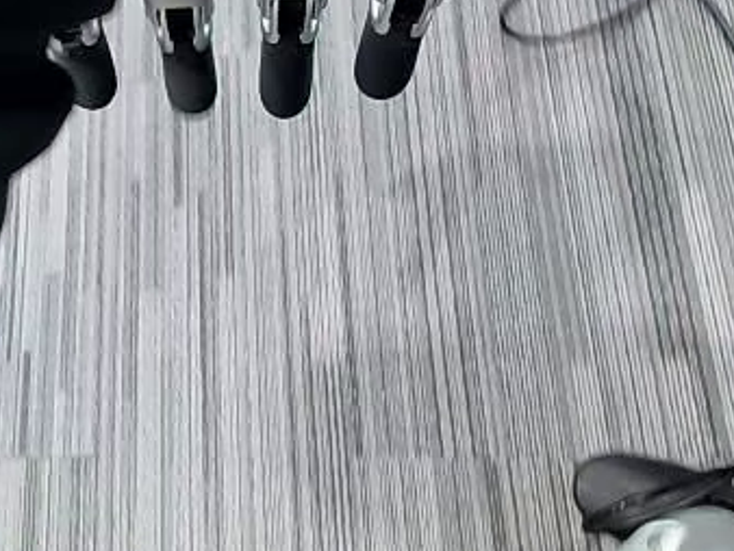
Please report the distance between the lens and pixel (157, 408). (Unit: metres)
about 0.73m
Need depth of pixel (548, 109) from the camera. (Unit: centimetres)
about 68cm
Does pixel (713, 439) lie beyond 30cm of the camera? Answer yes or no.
yes
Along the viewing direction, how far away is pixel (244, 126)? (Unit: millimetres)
about 754mm
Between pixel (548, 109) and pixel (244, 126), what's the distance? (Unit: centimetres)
about 31cm
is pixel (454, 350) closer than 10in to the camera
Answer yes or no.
no
